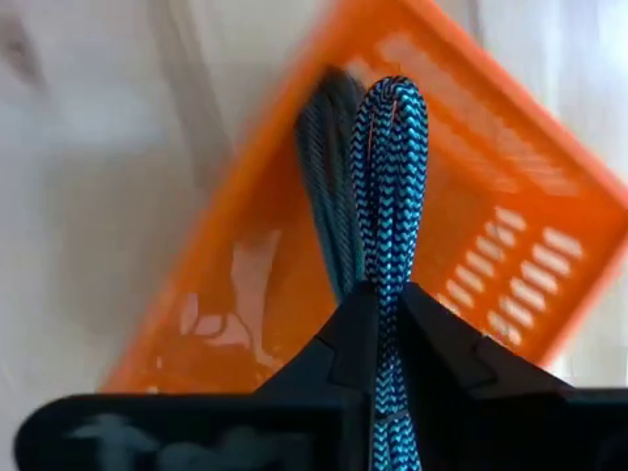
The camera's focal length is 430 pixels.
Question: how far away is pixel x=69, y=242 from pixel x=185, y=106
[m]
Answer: 0.057 m.

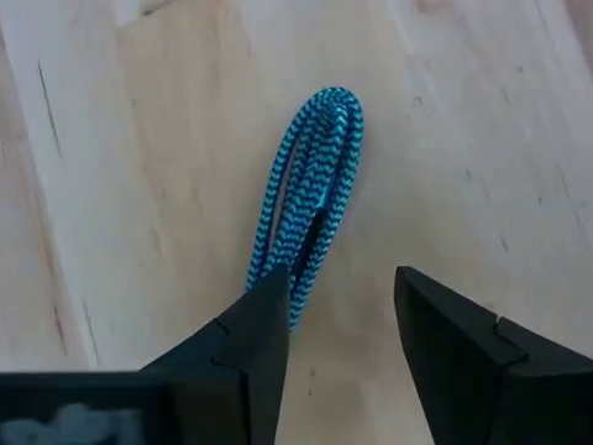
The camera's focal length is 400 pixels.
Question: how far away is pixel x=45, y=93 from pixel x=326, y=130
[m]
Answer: 0.109 m.

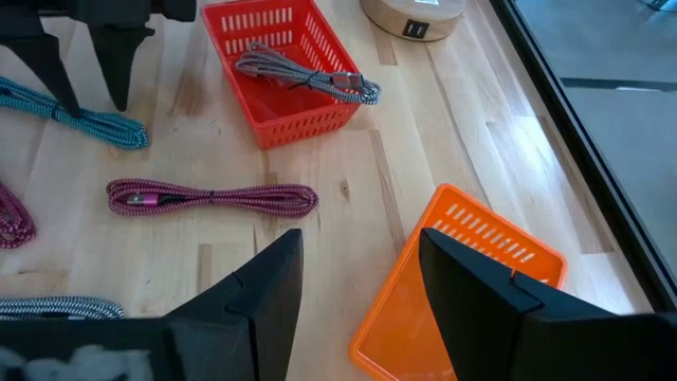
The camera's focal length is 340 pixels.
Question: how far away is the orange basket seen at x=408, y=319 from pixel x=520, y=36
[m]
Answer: 0.414 m.

